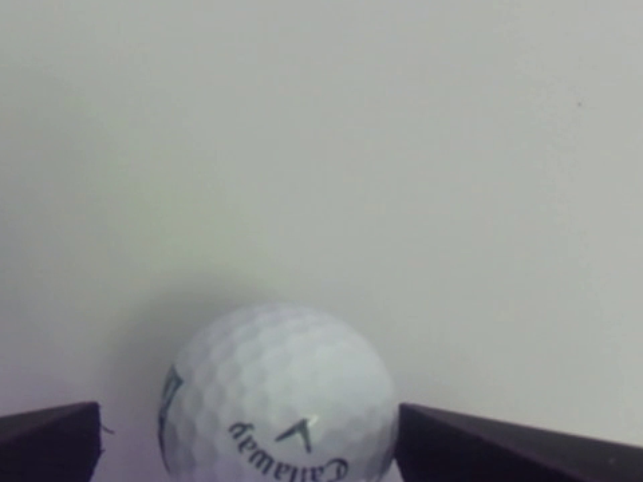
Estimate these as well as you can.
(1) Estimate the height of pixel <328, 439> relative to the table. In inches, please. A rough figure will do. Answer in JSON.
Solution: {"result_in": 1}
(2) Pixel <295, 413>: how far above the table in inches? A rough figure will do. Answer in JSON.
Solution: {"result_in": 1}
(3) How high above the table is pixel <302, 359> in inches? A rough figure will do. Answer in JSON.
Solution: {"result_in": 1}
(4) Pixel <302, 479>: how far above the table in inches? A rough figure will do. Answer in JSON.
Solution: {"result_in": 1}
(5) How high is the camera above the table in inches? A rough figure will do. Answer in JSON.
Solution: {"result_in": 5}
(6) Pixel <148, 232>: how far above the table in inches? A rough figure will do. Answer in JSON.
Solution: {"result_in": 0}
